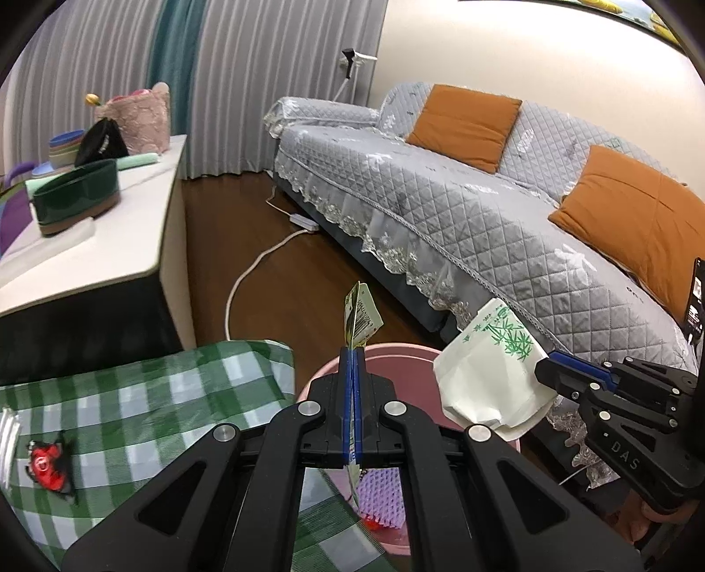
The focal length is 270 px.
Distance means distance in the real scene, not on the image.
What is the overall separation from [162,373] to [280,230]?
1.005 meters

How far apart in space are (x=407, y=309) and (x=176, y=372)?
623 mm

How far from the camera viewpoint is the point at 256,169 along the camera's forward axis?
6.089 feet

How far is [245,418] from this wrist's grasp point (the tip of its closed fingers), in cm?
12.4

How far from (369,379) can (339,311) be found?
2.239 feet

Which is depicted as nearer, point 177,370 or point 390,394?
point 390,394

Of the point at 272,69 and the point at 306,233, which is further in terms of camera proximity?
the point at 272,69

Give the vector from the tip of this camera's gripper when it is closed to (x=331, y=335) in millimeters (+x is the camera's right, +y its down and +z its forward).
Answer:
(-56, 92, 567)

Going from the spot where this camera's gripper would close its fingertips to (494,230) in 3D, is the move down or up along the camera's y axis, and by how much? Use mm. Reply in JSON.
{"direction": "up", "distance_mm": 143}

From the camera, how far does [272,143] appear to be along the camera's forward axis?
1784 millimetres

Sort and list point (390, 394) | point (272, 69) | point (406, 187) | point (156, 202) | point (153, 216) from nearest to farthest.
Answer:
point (390, 394)
point (153, 216)
point (156, 202)
point (406, 187)
point (272, 69)

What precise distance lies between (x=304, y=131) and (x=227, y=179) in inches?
35.48

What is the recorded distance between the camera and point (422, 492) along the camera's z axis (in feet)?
0.155

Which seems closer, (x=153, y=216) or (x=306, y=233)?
(x=153, y=216)

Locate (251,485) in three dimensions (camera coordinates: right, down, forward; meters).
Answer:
(-0.023, 0.045, 0.046)

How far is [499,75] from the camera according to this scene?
0.906m

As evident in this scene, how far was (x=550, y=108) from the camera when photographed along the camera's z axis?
0.736 meters

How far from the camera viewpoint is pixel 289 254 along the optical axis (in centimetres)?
98.1

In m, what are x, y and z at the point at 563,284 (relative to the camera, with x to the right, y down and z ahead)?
(0.353, -0.003, 0.355)

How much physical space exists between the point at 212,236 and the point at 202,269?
9.68 inches

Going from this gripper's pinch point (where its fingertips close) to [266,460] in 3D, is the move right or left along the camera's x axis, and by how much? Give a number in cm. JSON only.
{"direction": "left", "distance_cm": 2.1}

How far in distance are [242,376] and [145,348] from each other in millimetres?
100

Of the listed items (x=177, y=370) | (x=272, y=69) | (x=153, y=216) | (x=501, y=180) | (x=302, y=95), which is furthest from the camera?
(x=302, y=95)

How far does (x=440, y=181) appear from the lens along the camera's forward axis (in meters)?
0.560

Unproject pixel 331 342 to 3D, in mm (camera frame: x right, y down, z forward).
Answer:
(-54, 140, 679)

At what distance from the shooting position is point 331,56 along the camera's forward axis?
1.519 meters

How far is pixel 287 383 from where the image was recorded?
0.253 m
